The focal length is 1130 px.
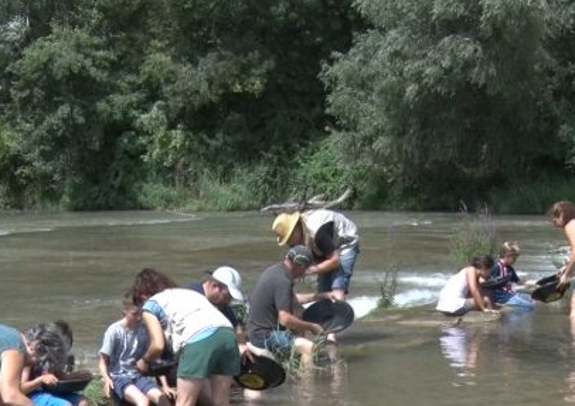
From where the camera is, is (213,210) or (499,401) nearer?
(499,401)

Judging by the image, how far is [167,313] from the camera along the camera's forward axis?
8517 mm

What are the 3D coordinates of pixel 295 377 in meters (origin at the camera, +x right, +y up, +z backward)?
(0.07, -1.54, -10.00)

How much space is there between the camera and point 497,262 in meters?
14.2

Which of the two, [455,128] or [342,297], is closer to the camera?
[342,297]

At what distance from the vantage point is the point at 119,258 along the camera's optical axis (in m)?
20.8

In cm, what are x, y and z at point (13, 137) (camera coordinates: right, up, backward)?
(-962, 227, -4103)

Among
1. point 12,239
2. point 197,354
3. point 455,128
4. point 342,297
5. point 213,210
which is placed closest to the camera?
point 197,354

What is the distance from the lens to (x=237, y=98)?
40.9 m

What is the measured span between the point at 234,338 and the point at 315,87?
33.1 metres

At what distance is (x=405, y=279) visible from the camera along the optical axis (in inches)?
661

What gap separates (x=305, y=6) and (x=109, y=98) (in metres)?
8.02

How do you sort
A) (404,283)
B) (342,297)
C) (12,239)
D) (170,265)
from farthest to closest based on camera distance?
(12,239) > (170,265) > (404,283) > (342,297)

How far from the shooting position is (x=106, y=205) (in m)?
41.5

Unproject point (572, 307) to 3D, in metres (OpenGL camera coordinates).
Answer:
(3.36, -1.23, -13.14)

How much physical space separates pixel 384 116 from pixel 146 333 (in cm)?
2409

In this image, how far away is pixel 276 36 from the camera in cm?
4034

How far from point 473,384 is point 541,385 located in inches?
22.5

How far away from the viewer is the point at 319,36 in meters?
39.4

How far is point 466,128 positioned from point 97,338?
2286 centimetres

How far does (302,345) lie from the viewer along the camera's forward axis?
33.4ft

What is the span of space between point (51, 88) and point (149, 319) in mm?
33211

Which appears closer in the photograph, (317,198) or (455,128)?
(317,198)
